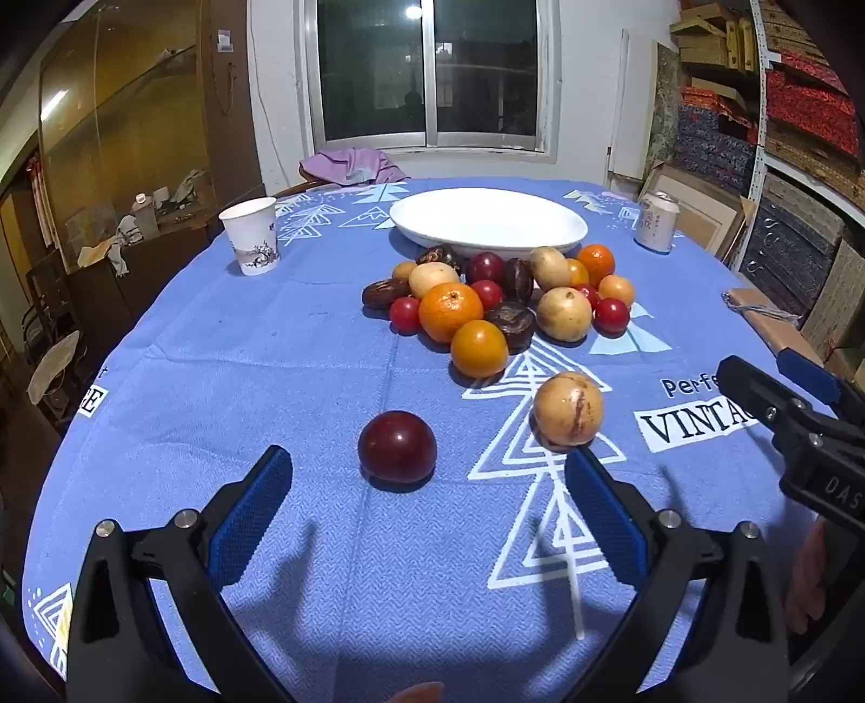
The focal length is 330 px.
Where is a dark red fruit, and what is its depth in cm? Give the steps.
Pixel: (398, 450)
Endpoints: (358, 447), (436, 447)
Size in pixels = 436 - 358 = 78 px
Real size ≈ 3.8 cm
Depth = focal length × real size / size in pixels = 330 × 3.8 / 78 = 16.1 cm
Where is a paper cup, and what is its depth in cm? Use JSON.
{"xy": [250, 223], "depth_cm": 31.7}
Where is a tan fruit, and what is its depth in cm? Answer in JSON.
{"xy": [569, 404], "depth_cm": 16.5}
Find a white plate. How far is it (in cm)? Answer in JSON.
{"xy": [508, 223], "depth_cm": 44.2}
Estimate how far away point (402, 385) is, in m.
0.22
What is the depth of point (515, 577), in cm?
12.3
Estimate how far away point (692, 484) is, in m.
0.14
